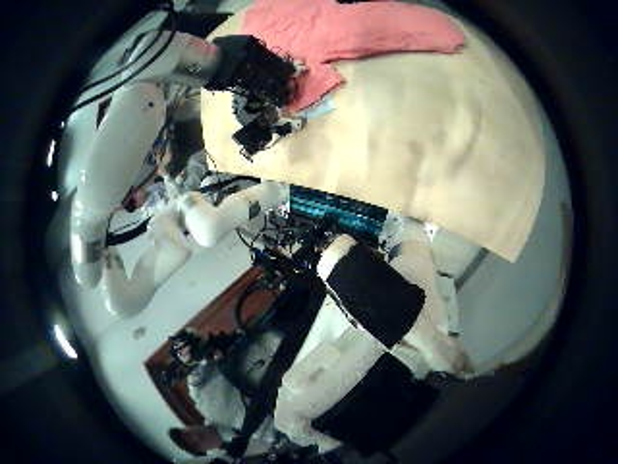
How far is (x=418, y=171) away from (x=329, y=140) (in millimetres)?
206

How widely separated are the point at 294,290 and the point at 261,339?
0.288 metres

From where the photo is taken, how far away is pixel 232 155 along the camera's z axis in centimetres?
50.8

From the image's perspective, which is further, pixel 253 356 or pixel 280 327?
pixel 280 327

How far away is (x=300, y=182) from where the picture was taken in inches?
16.10

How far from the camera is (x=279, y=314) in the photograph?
62.6cm

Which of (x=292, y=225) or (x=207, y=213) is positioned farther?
(x=292, y=225)

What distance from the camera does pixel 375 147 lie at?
261 millimetres

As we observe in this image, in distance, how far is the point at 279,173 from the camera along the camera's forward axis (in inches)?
17.05

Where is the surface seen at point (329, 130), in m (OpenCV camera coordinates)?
(0.058, -0.223, 0.293)

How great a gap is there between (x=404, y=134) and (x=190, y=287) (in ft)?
7.257

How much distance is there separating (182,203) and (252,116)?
274mm

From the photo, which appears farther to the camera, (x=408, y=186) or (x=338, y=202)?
(x=338, y=202)

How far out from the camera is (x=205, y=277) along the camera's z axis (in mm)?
1578

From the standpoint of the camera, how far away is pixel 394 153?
0.806ft

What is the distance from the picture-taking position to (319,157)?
0.341 m

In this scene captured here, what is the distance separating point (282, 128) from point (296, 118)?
1.97 inches

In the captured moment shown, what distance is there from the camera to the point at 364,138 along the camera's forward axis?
0.864ft

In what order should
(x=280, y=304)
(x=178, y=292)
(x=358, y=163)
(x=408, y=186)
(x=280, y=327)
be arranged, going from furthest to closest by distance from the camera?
1. (x=178, y=292)
2. (x=280, y=304)
3. (x=280, y=327)
4. (x=358, y=163)
5. (x=408, y=186)

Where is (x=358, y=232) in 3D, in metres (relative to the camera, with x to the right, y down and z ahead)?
(0.171, 0.015, 0.442)

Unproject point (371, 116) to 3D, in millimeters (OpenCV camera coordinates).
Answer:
(137, -224, 231)

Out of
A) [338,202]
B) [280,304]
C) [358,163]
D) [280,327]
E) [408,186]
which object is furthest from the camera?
[280,304]

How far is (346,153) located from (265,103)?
20.1 centimetres
